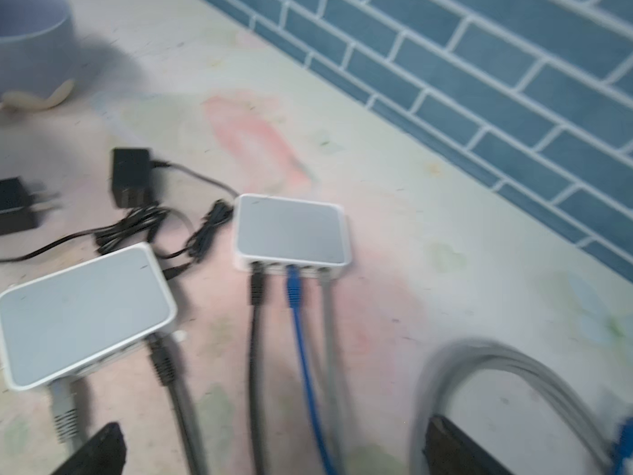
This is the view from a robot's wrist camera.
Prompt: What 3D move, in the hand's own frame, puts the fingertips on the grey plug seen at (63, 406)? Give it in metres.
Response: 0.12 metres left, 0.07 metres down, 0.07 metres forward

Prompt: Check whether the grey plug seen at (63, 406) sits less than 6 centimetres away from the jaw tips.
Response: nope

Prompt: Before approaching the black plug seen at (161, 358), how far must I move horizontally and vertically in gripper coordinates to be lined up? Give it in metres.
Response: 0.08 metres left, 0.07 metres down

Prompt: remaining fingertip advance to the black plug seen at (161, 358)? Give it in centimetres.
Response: 10 centimetres

